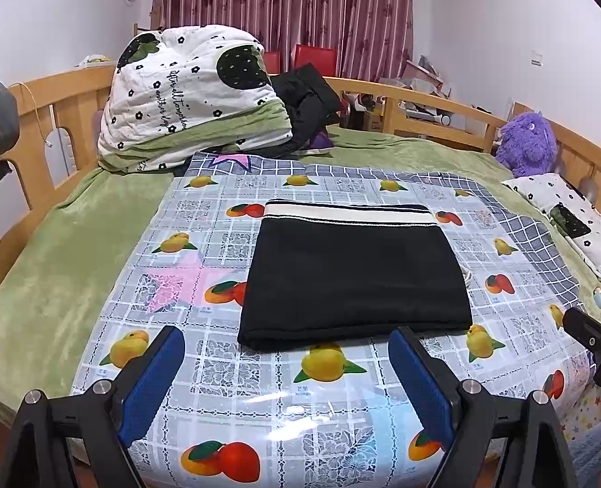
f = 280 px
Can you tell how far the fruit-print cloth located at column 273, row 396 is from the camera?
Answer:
Maybe 0.266 m.
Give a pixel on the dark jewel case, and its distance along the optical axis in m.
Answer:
I can't see the dark jewel case here.
